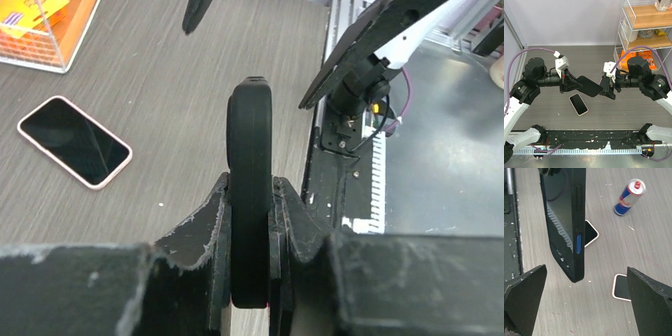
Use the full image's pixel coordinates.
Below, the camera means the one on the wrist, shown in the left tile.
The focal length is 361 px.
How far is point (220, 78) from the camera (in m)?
0.62
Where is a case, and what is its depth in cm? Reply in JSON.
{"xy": [250, 143], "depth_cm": 10.3}
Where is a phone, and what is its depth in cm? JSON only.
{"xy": [74, 140], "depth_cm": 50.1}
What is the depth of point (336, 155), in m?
0.59
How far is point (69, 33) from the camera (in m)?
0.58
